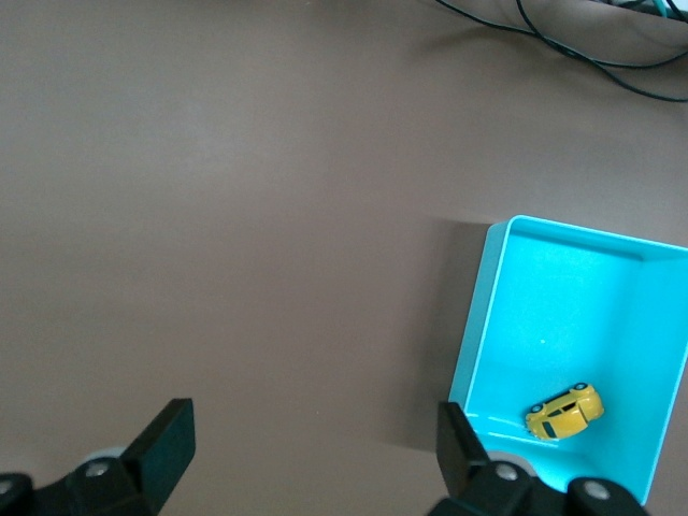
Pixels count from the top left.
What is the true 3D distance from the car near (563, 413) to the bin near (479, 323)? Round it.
About 19 centimetres
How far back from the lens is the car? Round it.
About 56 centimetres
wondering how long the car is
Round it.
About 10 centimetres
